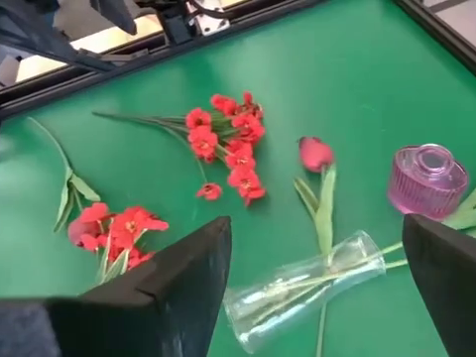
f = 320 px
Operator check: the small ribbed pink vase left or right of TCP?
right
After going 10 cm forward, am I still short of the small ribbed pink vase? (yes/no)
yes
